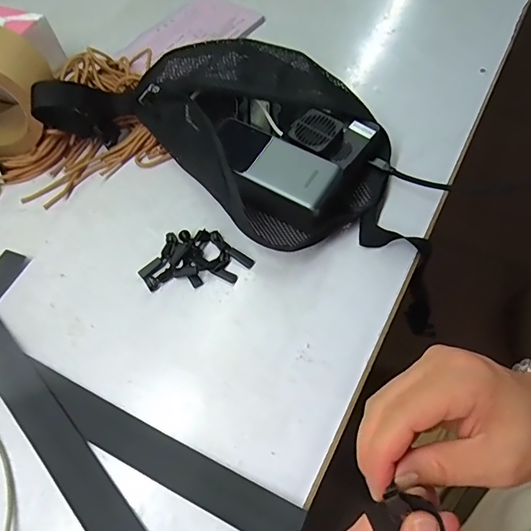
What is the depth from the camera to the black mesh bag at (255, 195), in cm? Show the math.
Edges: (31, 88), (430, 310)
True span parallel to the image plane ~ 45.9 cm
Span in the image = sqrt((430 - 31)**2 + (310 - 88)**2) = 457 px
Focal length ~ 440 px
Distance from the camera = focal length * true span / span in the image = 440 * 45.9 / 457 = 44.2 cm
